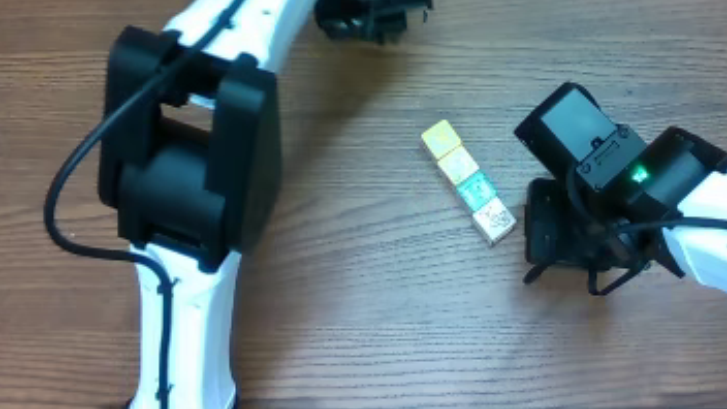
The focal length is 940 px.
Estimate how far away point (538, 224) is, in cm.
75.1
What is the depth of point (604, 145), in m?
0.649
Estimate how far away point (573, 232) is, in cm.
72.4
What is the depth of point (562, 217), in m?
0.742
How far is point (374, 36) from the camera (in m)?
0.822
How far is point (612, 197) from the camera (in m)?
0.592
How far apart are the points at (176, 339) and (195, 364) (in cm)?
2.6
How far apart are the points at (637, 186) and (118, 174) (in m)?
0.313
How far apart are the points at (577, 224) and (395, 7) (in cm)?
23.2
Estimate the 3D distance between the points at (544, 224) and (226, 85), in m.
0.343
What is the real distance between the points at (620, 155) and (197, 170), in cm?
28.8
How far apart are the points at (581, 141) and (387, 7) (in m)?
0.223
